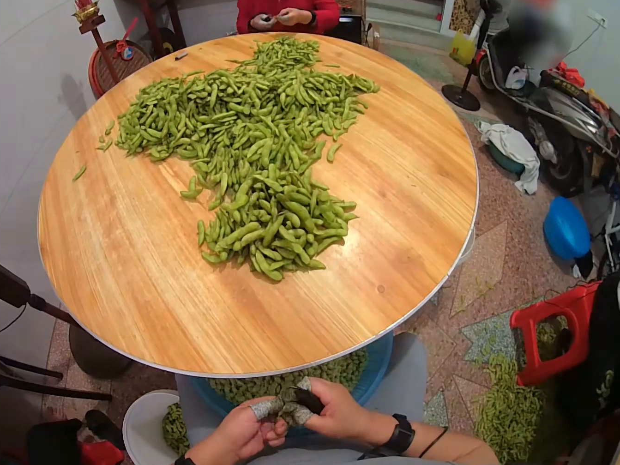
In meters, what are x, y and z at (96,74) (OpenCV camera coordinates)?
(-1.257, -0.976, 1.141)

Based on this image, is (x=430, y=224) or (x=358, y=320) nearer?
(x=358, y=320)

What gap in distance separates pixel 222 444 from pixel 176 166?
509mm

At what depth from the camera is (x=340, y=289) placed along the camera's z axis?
0.411 metres

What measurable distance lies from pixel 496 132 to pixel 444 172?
155.9 centimetres

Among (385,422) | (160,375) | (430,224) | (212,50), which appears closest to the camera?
(385,422)

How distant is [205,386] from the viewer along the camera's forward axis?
453mm

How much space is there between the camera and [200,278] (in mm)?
407

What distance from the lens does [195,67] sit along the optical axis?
764 millimetres

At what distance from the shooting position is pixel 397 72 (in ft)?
2.493

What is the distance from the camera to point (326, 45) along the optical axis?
2.808 ft

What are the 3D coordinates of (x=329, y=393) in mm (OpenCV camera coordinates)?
(30, 204, 319)

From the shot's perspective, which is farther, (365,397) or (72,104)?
(72,104)

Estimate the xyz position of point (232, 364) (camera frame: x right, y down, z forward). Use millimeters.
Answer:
(-102, 181, 347)

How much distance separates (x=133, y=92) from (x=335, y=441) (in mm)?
1043

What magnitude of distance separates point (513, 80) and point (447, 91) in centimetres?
73.0

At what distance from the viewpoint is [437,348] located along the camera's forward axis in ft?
3.505

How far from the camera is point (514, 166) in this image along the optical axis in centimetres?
156.7

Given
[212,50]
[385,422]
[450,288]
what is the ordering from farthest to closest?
1. [450,288]
2. [212,50]
3. [385,422]

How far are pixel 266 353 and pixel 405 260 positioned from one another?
0.256 m

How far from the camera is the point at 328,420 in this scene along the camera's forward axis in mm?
301

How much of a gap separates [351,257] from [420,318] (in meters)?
0.909

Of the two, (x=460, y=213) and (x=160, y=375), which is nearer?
(x=460, y=213)
